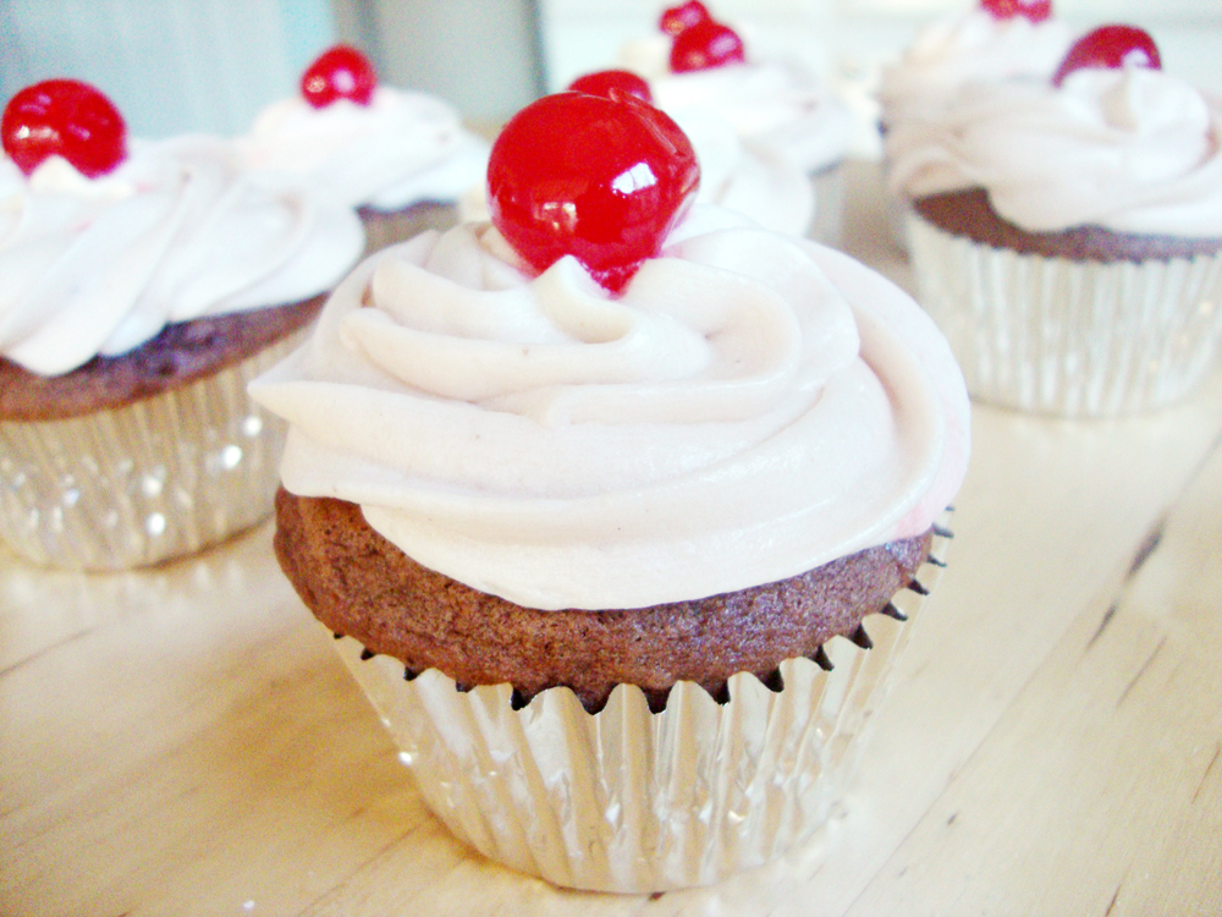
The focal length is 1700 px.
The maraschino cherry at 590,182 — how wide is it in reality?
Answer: Approximately 2.1 centimetres.
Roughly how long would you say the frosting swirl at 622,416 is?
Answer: I make the frosting swirl at 622,416 about 7.1 centimetres.
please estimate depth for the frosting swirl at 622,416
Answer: I'd estimate 16.6 centimetres.
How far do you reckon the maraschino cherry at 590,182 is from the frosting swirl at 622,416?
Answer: That's roughly 2.4 centimetres.
